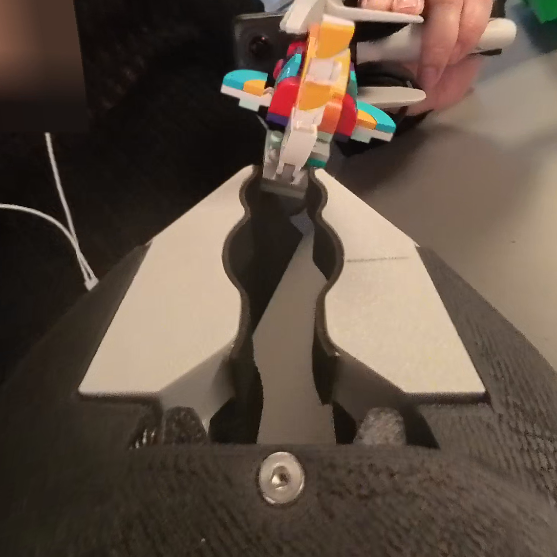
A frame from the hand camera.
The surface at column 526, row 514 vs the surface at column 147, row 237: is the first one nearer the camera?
Yes.

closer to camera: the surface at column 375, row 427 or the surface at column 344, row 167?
That would be the surface at column 375, row 427.

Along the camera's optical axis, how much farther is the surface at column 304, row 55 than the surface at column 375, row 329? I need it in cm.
It's 2.9 cm deeper.

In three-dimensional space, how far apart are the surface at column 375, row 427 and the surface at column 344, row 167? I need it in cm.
That's roughly 31.3 cm.

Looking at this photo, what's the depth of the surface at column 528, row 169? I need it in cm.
It's about 21.9 cm away.

